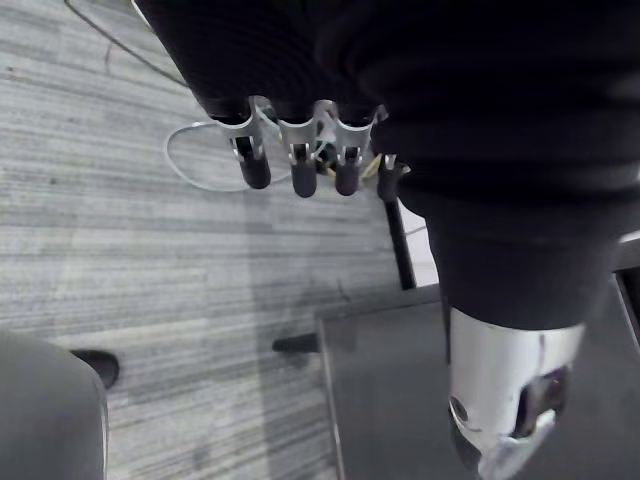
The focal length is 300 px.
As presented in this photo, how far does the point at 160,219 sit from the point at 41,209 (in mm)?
175

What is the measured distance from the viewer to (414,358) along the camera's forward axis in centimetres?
29.3

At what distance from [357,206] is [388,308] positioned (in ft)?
2.094

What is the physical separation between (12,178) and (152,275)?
0.260 metres

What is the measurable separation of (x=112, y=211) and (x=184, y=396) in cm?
36.0

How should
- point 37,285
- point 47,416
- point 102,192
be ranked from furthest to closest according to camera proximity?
point 102,192 > point 37,285 > point 47,416

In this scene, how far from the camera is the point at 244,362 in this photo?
60.7 cm

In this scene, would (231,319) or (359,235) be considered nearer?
(231,319)

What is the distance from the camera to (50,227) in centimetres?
49.3

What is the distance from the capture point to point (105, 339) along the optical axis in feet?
1.611

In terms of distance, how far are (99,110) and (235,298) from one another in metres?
0.460

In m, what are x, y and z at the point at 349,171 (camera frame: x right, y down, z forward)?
(0.012, -0.047, 0.183)

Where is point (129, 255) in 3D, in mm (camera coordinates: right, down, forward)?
(-366, 11, 546)

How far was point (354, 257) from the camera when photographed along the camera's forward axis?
0.859m

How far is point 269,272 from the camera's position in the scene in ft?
2.293

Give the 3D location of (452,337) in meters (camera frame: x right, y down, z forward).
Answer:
(0.026, 0.019, 0.064)

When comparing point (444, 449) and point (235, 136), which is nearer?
point (235, 136)

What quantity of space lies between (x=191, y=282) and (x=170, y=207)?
6.35 inches

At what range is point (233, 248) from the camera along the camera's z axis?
0.665m

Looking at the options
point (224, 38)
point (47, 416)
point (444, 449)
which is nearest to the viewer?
point (224, 38)

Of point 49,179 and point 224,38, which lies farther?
point 49,179

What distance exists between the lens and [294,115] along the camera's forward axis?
133 mm

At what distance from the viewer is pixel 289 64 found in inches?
2.84
